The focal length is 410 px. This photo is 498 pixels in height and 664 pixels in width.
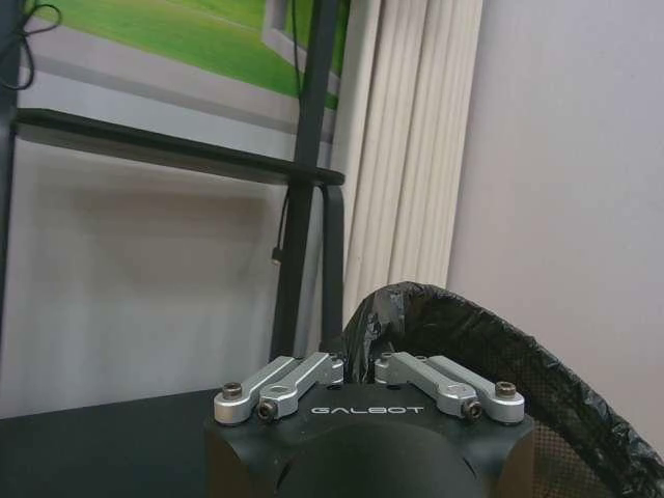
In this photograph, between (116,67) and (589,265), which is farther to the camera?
(589,265)

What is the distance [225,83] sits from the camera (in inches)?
34.80

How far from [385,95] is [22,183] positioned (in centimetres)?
74.4

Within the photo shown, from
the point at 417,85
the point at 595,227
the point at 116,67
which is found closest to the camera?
the point at 116,67

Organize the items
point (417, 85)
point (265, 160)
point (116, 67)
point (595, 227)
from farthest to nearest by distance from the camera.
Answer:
point (417, 85) > point (595, 227) > point (116, 67) > point (265, 160)

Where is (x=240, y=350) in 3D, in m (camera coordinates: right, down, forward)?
(-0.225, 0.229, 0.995)

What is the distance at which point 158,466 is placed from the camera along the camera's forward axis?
651 mm

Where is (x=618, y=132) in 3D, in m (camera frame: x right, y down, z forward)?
(0.593, -0.257, 0.843)

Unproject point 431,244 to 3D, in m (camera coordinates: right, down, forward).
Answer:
(0.258, -0.030, 1.081)

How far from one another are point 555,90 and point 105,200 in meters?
1.014

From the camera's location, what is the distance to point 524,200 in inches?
39.33

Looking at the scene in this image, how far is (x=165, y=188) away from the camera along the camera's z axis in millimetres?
848

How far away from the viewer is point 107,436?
2.323 ft

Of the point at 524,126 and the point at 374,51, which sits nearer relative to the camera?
the point at 374,51

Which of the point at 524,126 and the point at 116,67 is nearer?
the point at 116,67

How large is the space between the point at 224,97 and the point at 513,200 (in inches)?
28.69

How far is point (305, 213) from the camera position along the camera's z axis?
89.9 cm

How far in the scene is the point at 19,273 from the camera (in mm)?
735

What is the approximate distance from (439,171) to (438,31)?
1.115 ft

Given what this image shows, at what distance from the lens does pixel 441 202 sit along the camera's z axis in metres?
1.082

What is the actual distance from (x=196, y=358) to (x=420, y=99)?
817 mm

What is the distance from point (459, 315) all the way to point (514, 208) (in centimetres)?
84.1

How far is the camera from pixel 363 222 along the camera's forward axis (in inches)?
37.59
